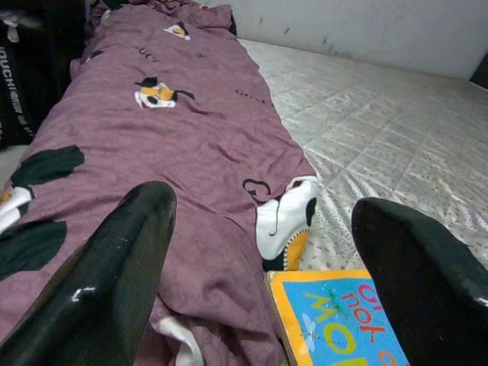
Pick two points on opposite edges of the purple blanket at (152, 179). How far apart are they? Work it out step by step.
Physical span: about 40.8 cm
Endpoints: (24, 157), (313, 208)
Span in the image = sqrt((313 - 24)^2 + (208 - 157)^2) = 293 px
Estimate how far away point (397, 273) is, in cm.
7.6
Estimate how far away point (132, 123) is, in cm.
50.9
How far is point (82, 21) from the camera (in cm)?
109.9
